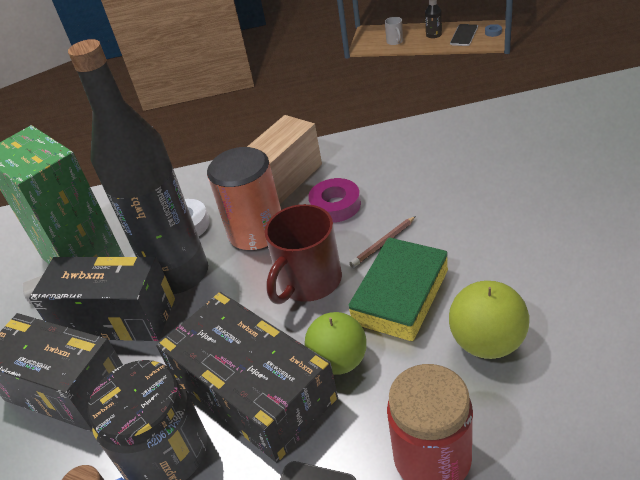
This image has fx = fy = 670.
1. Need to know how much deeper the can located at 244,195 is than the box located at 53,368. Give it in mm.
120 mm
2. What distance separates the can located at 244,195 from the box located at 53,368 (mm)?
272 mm
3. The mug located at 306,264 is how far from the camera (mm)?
713 mm
